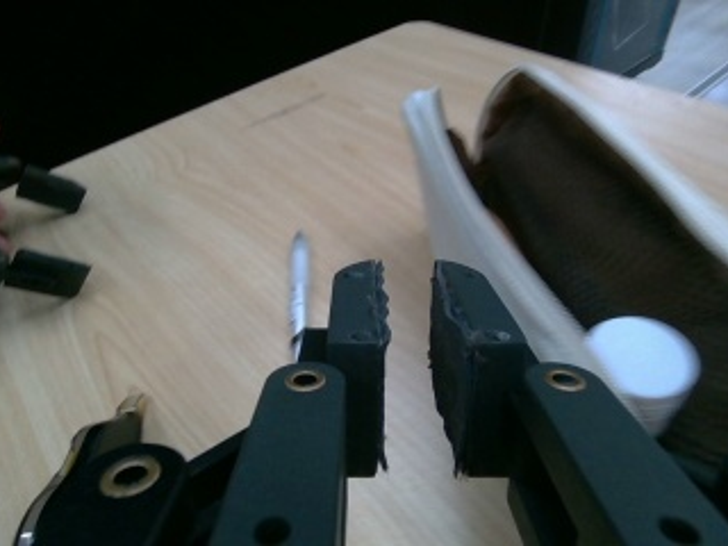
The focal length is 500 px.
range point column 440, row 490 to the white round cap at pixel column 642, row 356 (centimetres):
11
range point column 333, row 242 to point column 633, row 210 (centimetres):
18
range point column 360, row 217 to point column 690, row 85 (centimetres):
191
